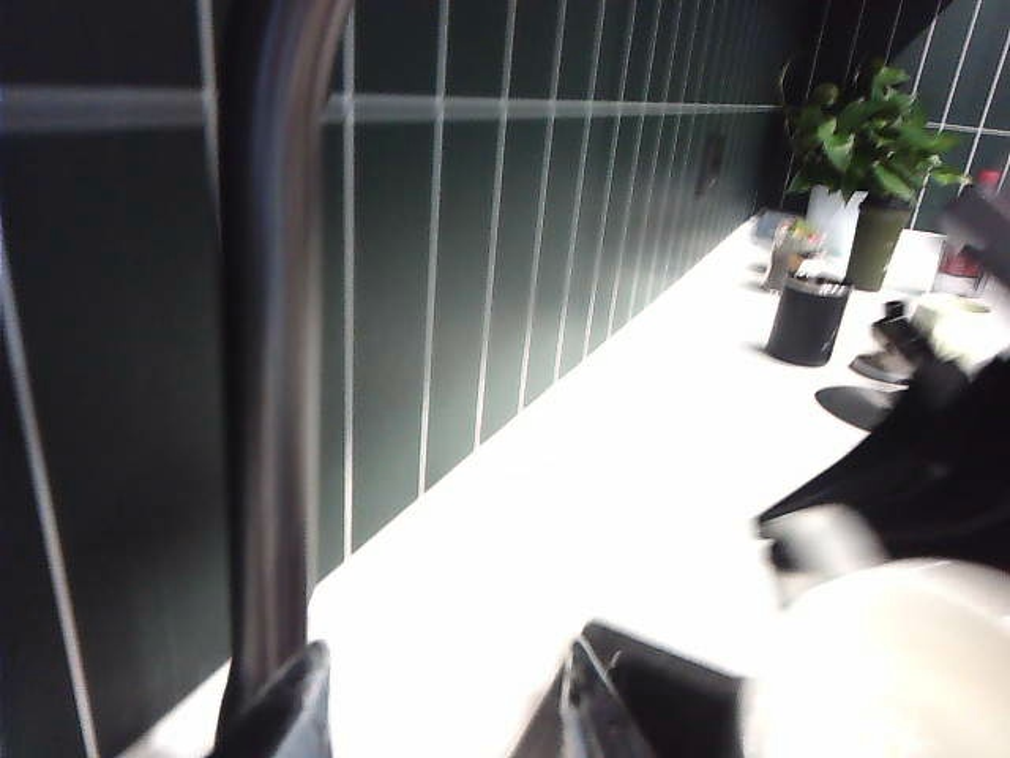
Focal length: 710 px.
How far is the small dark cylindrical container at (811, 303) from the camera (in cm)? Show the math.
True span ~ 11.3 cm
Edge pixels: (795, 362), (820, 277)
Span in pixels = sqrt((820 - 795)**2 + (362 - 277)**2) = 89 px
Distance = focal length * true span / span in pixels = 710 * 11.3 / 89 = 90.1 cm
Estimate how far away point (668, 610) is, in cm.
48.5
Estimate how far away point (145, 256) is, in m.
0.238
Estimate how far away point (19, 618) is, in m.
0.230
